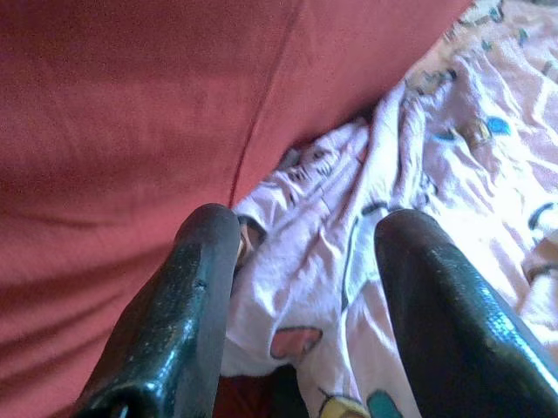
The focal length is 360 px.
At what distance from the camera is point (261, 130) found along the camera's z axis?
0.740 ft

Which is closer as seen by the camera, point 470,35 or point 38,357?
point 38,357

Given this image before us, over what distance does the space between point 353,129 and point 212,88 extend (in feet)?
1.351

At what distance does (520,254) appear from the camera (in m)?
0.435

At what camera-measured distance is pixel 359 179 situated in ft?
1.395

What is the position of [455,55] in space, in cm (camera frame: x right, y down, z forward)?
(39.7, -34.2, 78.3)

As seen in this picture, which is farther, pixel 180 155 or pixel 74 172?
pixel 180 155

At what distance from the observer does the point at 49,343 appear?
6.69 inches

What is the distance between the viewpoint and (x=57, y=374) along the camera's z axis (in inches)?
7.89

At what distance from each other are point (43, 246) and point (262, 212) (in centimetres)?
25.1

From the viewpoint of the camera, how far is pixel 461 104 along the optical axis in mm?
639

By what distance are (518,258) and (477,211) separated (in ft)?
0.263

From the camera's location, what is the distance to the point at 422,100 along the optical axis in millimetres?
653

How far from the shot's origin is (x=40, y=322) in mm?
152

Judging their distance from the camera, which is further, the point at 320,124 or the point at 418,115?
the point at 418,115

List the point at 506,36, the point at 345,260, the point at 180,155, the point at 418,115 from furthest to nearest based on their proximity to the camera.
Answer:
the point at 506,36 > the point at 418,115 > the point at 345,260 > the point at 180,155

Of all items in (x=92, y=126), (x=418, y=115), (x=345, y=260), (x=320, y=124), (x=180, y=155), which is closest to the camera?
(x=92, y=126)

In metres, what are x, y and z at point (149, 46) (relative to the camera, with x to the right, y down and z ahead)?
(-0.039, -0.048, 0.105)

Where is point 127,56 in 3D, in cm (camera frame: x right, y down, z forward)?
(-4.4, -4.4, 10.1)

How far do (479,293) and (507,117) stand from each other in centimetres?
72.7

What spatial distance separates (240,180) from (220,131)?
0.083 metres

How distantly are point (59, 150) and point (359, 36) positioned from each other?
0.227 meters

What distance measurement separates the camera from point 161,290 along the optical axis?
6.3cm
